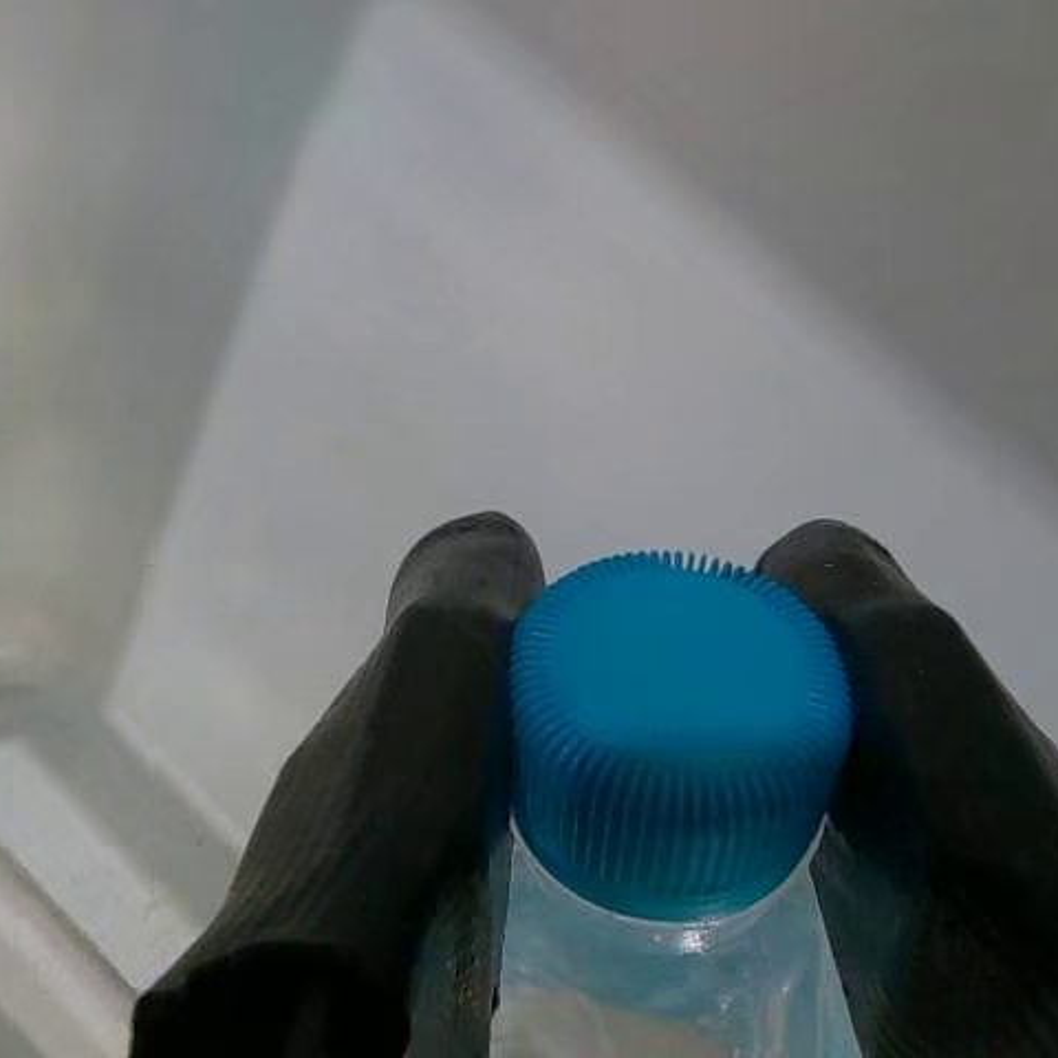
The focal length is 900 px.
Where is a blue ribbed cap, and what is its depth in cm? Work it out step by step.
Position in the image: (682, 715)
Opposite edges: (681, 556), (681, 920)
Size in the image = 920 - 556 = 364 px
True size ≈ 3.0 cm
Distance = focal length * true size / size in the image = 900 * 3.0 / 364 = 7.4 cm
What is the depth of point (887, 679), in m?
0.068
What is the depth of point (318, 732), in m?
0.065
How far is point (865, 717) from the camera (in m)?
0.069
